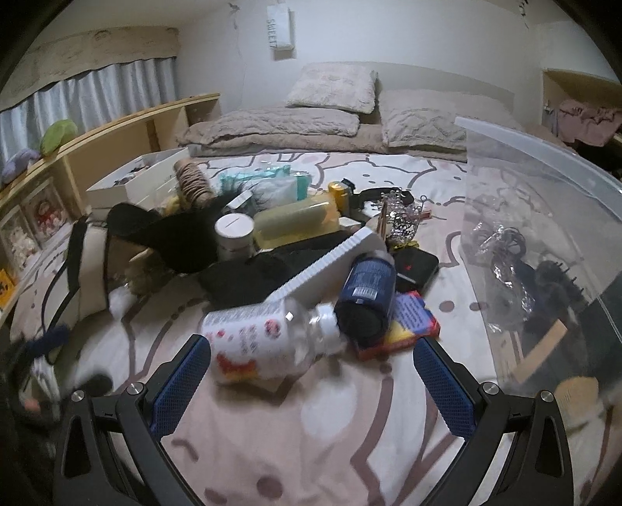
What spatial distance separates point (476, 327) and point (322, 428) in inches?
7.79

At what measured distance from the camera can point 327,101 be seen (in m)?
0.842

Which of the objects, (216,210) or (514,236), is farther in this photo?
(216,210)

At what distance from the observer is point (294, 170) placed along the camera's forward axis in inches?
25.85

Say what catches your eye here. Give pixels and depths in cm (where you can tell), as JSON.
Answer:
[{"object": "white-lidded jar", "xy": [234, 236], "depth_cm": 27.8}, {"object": "clear plastic bottle", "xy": [264, 339]}, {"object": "dark blue bottle", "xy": [367, 290], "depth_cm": 19.6}, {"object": "bed", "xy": [272, 448], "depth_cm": 15.3}, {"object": "white comb", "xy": [327, 261], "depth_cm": 24.1}, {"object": "yellow case", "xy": [299, 222], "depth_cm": 31.8}]

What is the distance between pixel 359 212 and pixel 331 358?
0.278 m

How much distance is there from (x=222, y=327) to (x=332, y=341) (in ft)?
0.295

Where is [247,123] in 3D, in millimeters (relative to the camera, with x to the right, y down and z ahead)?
(-271, -594, 839)

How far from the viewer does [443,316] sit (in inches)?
9.54

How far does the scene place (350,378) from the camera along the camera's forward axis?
0.202 meters

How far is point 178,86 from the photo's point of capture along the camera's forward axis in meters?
1.071

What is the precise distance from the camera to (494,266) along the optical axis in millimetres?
231

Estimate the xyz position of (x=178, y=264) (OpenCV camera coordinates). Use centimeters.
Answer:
(-20.0, -0.4, 31.7)

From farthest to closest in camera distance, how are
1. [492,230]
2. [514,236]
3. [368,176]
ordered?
[368,176], [492,230], [514,236]

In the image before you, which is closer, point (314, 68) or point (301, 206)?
point (301, 206)

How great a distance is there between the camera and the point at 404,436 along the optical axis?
0.495 ft

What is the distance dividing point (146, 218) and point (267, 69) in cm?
121.5

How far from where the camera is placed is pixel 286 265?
10.63 inches
